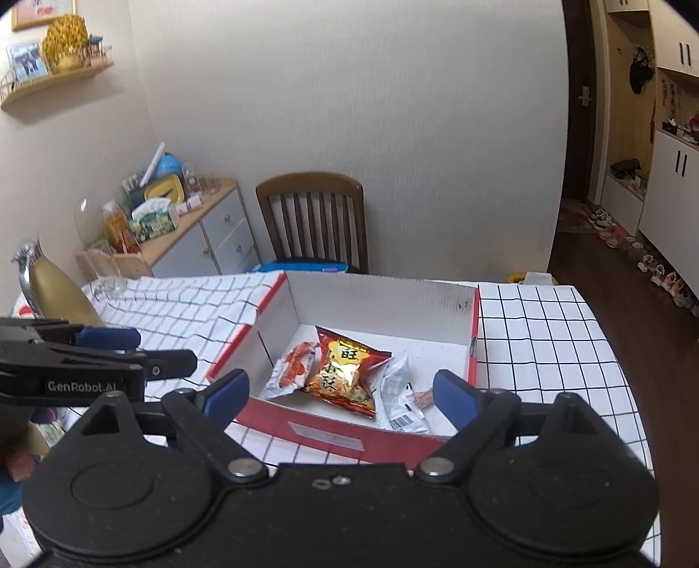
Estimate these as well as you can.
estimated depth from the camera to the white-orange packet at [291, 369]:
401 mm
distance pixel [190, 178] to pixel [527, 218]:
1327 mm
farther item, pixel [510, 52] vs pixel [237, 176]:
pixel [237, 176]
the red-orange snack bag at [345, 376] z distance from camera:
375 mm
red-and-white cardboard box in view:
yes
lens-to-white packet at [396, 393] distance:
387 mm
